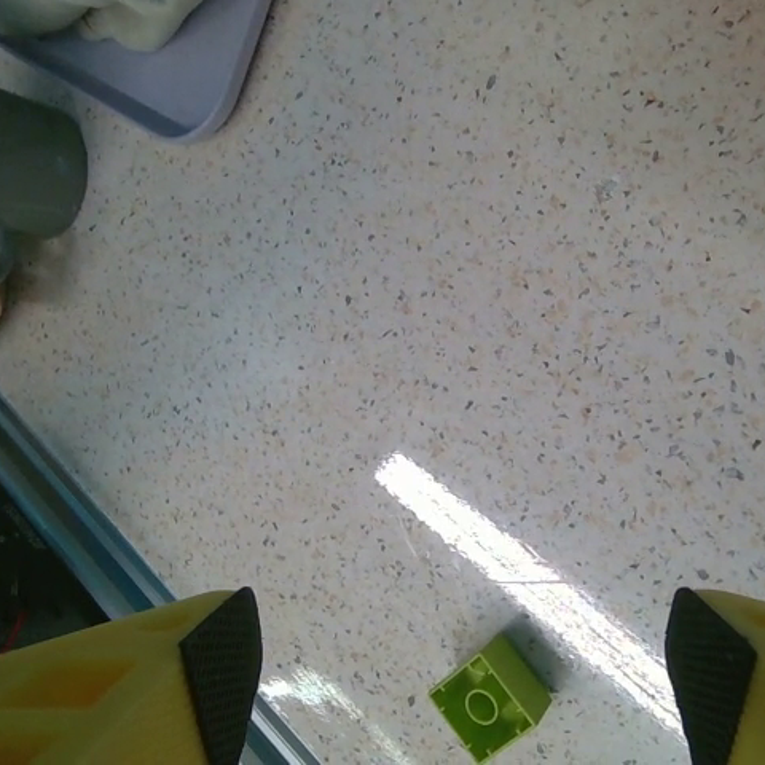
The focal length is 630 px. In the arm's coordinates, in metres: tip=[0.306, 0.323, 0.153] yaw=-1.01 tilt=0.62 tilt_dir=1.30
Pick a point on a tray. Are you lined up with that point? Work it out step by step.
Tray: pixel (180, 72)
Where the gripper would land if it went straight down: (636, 480)
Offset right in the picture ≈ -0.218 m
Offset up in the picture ≈ 0.191 m
Picture right, in the arm's axes = (cos(yaw), sin(yaw)) = (cos(-1.01), sin(-1.01)) = (0.532, -0.847)
Picture up, in the arm's axes = (-sin(yaw), cos(yaw)) = (0.847, 0.532)
Move = offset right × picture right + offset up × picture up = -0.218 × (0.532, -0.847) + 0.191 × (0.847, 0.532) = (0.046, 0.286) m
New position = tip + move = (0.306, 0.323) + (0.046, 0.286) = (0.352, 0.609) m
Length of the move = √(0.046² + 0.286²) = 0.290 m
Lined up (within 0.02 m)? 0.290 ≥ 0.02, so no
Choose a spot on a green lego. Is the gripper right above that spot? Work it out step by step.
Green lego: pixel (491, 698)
Where the gripper would land if it went straight down: (636, 480)
Offset right in the picture ≈ -0.049 m
Offset up in the picture ≈ -0.082 m
Picture right, in the arm's axes = (cos(yaw), sin(yaw)) = (cos(-1.01), sin(-1.01)) = (0.532, -0.847)
Picture up, in the arm's axes = (-sin(yaw), cos(yaw)) = (0.847, 0.532)
Move = offset right × picture right + offset up × picture up = -0.049 × (0.532, -0.847) + (-0.082) × (0.847, 0.532) = (-0.096, -0.002) m
New position = tip + move = (0.306, 0.323) + (-0.096, -0.002) = (0.210, 0.321) m
Length of the move = √((-0.096)² + (-0.002)²) = 0.096 m
Lined up (within 0.02 m)? 0.096 ≥ 0.02, so no
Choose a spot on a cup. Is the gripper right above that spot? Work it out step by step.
Cup: pixel (5, 160)
Where the gripper would land if it went straight down: (636, 480)
Offset right in the picture ≈ -0.303 m
Offset up in the picture ≈ 0.151 m
Picture right, in the arm's axes = (cos(yaw), sin(yaw)) = (cos(-1.01), sin(-1.01)) = (0.532, -0.847)
Picture up, in the arm's axes = (-sin(yaw), cos(yaw)) = (0.847, 0.532)
Move = offset right × picture right + offset up × picture up = -0.303 × (0.532, -0.847) + 0.151 × (0.847, 0.532) = (-0.033, 0.337) m
New position = tip + move = (0.306, 0.323) + (-0.033, 0.337) = (0.273, 0.660) m
Length of the move = √((-0.033)² + 0.337²) = 0.339 m
Lined up (within 0.02 m)? 0.339 ≥ 0.02, so no
